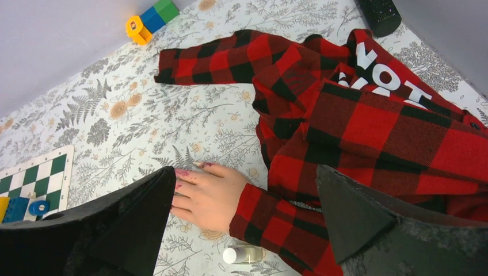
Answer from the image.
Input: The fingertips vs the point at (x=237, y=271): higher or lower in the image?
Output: In the image, the fingertips appear higher than the point at (x=237, y=271).
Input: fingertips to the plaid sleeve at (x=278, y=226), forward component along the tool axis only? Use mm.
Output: Around 16 millimeters to go.
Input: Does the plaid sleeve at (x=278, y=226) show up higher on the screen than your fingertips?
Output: No.
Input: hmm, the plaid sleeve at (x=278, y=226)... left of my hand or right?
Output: Right, that's it.
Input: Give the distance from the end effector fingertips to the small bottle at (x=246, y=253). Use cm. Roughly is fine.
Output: That's about 17 centimeters.
